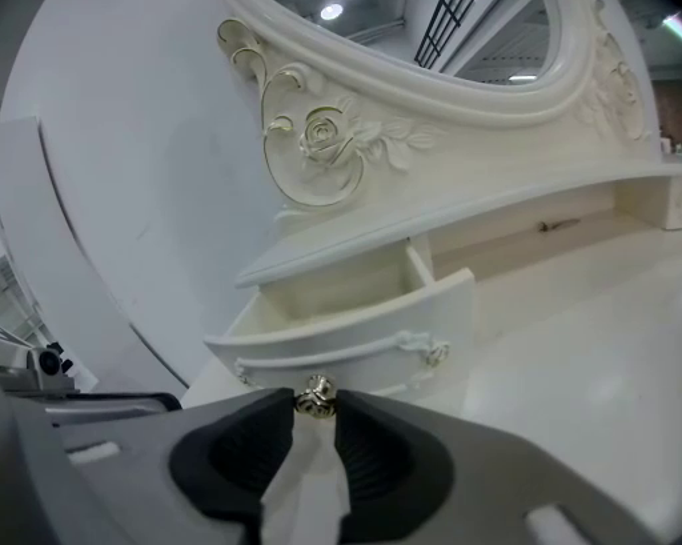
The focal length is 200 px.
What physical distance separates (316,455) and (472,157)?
343 millimetres

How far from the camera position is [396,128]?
21.2cm

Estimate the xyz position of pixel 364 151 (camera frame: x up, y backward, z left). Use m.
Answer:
(0.145, -0.226, -0.030)

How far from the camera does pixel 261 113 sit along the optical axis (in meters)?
0.21

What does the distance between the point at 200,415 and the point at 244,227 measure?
328mm

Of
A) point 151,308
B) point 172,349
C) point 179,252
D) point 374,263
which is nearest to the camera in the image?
point 374,263

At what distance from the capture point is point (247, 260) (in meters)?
0.35

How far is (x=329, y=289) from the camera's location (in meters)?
0.20

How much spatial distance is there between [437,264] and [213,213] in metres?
0.37

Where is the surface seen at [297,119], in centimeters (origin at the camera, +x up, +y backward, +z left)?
(19.2, -21.6, 4.8)

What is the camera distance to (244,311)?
15.7 centimetres

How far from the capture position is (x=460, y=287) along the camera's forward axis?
0.343 feet

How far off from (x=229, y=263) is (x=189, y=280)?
0.14 metres

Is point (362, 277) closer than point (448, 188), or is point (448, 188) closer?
point (362, 277)

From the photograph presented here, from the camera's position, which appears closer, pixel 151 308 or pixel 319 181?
pixel 319 181

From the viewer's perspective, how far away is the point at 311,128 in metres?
0.21

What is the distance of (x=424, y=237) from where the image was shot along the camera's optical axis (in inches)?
5.89

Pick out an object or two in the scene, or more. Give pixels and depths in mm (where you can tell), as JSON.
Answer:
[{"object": "drawer", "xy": [348, 331], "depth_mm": 96}, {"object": "table", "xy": [594, 352]}]
